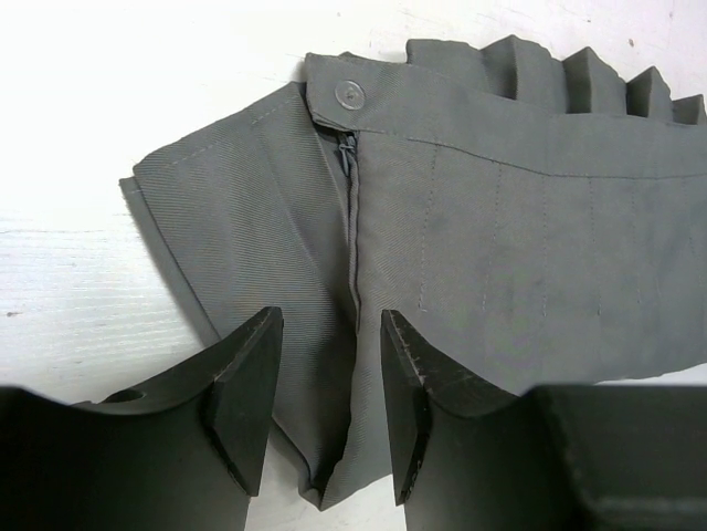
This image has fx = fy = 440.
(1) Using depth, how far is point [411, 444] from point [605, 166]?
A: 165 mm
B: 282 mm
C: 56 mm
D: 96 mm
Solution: B: 282 mm
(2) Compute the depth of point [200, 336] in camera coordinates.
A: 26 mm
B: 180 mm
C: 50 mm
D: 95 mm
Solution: B: 180 mm
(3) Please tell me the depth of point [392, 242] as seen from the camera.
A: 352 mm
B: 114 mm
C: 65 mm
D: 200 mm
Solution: D: 200 mm
